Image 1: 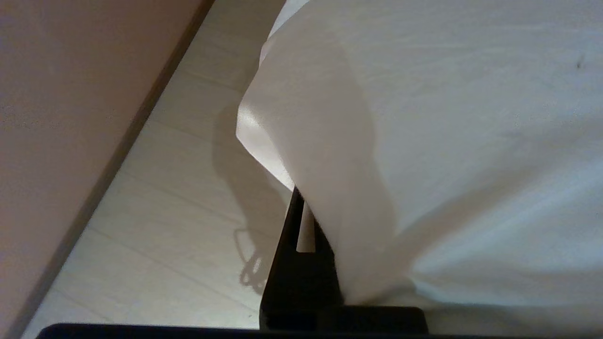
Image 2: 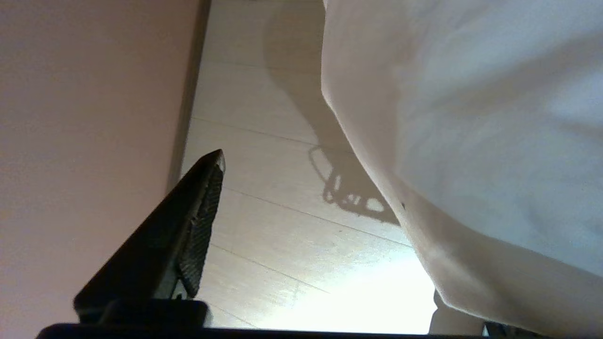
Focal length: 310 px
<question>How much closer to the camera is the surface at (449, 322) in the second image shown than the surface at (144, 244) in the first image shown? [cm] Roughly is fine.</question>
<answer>21</answer>
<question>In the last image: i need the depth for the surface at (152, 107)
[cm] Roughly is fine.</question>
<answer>93</answer>
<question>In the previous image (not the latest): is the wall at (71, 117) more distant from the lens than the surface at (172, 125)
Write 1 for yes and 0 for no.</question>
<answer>0</answer>
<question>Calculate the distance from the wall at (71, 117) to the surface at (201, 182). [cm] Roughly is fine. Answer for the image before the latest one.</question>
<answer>38</answer>
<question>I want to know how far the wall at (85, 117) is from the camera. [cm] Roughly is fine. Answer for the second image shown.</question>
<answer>78</answer>
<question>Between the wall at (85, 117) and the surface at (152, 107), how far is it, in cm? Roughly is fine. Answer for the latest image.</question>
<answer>19</answer>
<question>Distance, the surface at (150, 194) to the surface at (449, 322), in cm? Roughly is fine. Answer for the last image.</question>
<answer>96</answer>
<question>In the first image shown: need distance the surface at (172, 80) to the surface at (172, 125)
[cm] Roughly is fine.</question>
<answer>16</answer>
